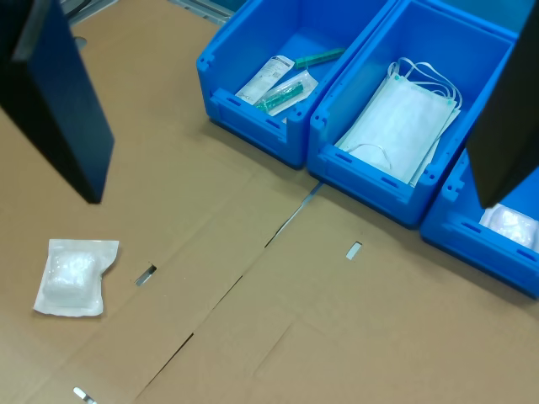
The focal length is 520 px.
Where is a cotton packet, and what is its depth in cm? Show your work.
Pixel: (77, 263)
Opposite edges: (66, 316), (84, 240)
Apparent span = √((84 - 66)² + (316 - 240)²) = 78 px
Real span ≈ 8.0 cm
Depth = focal length × real span / apparent span = 520 × 8.0 / 78 = 53.3 cm
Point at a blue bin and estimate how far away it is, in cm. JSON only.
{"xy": [290, 29], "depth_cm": 75.7}
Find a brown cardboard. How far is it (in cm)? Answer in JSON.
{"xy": [194, 206], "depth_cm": 61.1}
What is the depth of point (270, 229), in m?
0.601
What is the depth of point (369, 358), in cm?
51.5
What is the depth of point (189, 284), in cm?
54.8
